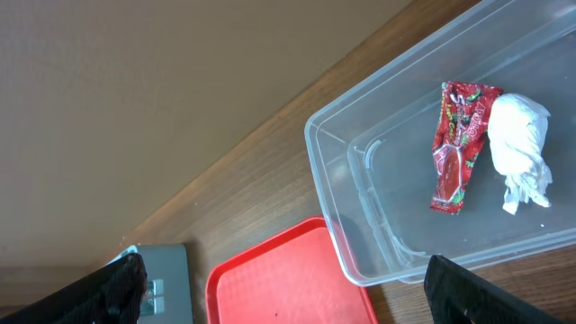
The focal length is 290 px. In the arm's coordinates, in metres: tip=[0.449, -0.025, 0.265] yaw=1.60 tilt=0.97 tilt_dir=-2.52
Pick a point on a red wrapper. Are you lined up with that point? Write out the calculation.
Red wrapper: pixel (469, 98)
Spot straight below the gripper: (454, 262)
Error right in the image ≈ 0.045 m
Error up in the image ≈ 0.160 m
Image right, in the arm's axes = (cos(yaw), sin(yaw)) = (cos(1.60), sin(1.60)) = (-0.029, 1.000)
Image up, in the arm's axes = (-sin(yaw), cos(yaw)) = (-1.000, -0.029)
Move = error right × image right + error up × image up = 0.045 × (-0.029, 1.000) + 0.160 × (-1.000, -0.029) = (-0.161, 0.040) m
Target = tip + move = (0.449, -0.025) + (-0.161, 0.040) = (0.288, 0.015) m
Length of the move = √((-0.161)² + 0.040²) = 0.166 m
Lined up (within 0.02 m)? 0.166 ≥ 0.02, so no
